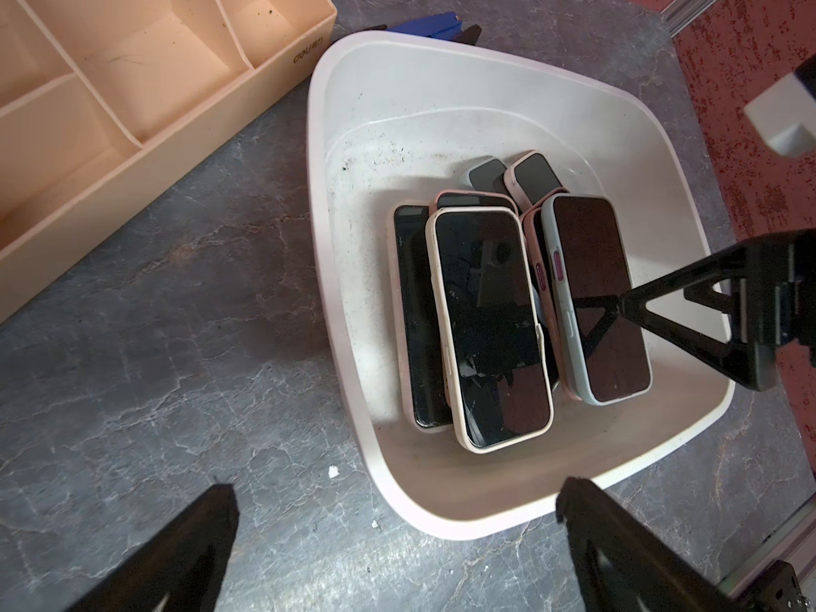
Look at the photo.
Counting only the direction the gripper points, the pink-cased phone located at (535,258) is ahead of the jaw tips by 19.9 centimetres.
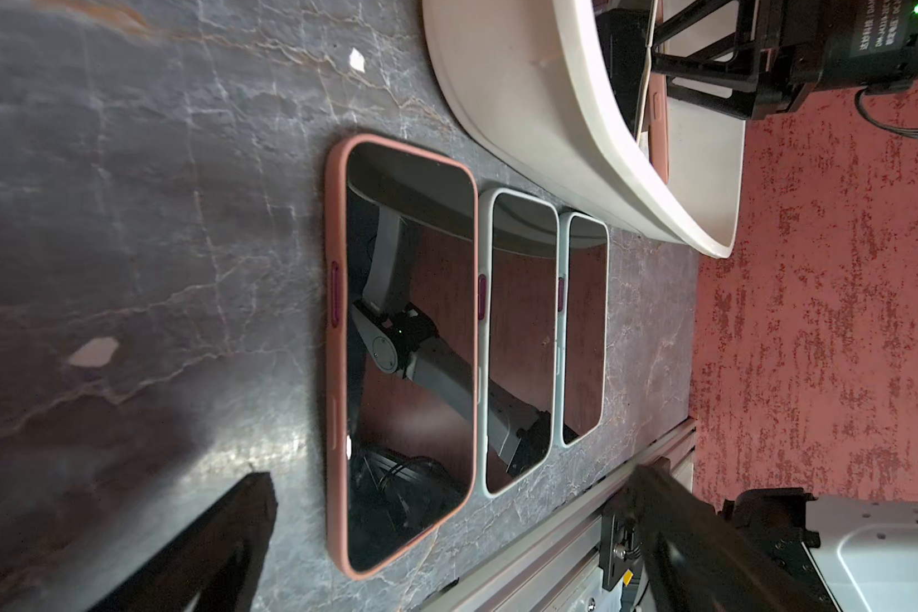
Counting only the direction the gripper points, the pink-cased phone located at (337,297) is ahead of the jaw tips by 4.6 centimetres.
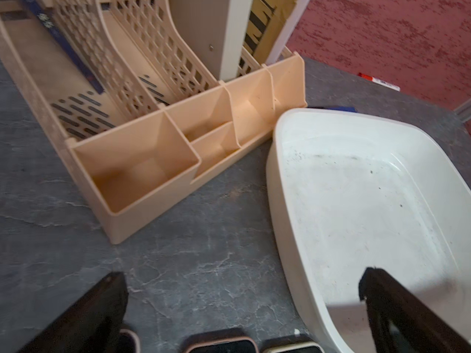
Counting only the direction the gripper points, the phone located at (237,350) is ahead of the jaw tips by 6.5 centimetres.
